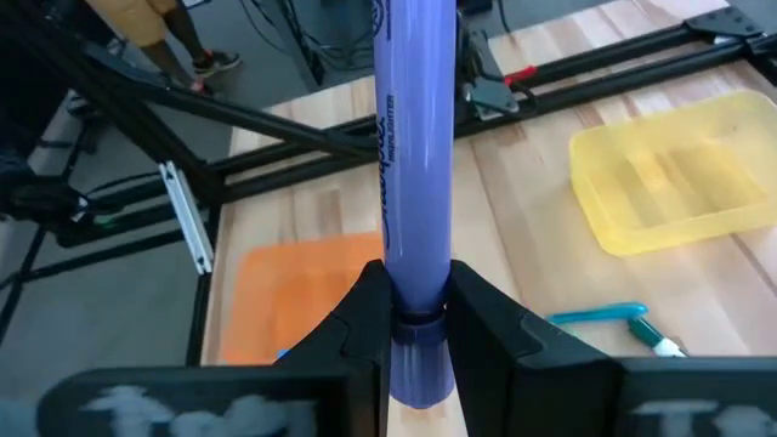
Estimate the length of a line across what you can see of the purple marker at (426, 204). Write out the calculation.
Actual span ≈ 1.6 cm
Endpoints: (381, 204), (451, 204)
Span in the image = 451 − 381 = 70 px
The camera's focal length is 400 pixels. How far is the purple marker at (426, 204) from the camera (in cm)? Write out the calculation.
Depth = focal length × actual span / span in the image = 400 × 1.6 / 70 = 9.1 cm
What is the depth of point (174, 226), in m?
0.665
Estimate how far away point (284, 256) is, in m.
0.501
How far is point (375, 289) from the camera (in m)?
0.087
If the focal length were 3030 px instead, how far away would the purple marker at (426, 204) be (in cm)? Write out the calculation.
Depth = focal length × actual span / span in the image = 3030 × 1.6 / 70 = 69.3 cm
